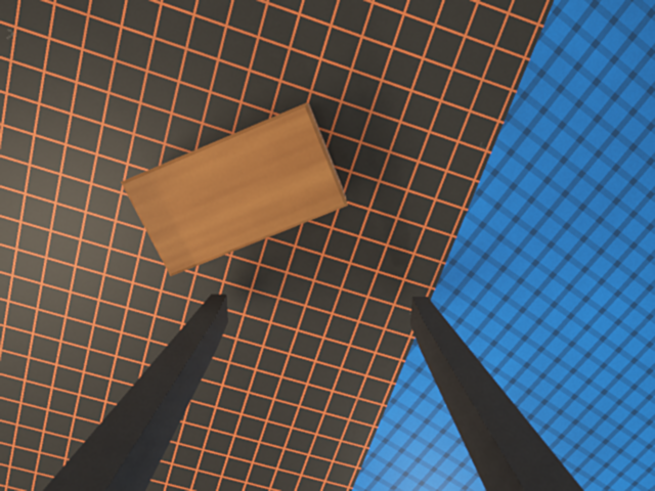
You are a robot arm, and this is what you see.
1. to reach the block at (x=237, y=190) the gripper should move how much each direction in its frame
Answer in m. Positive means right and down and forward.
[-0.023, -0.043, -0.013]
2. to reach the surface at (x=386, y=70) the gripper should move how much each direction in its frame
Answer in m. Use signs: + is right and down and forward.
[0.022, -0.076, 0.015]
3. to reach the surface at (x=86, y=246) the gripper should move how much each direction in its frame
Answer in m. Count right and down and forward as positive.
[-0.081, -0.018, 0.013]
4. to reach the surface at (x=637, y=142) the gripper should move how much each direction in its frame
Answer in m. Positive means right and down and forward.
[0.106, -0.053, 0.015]
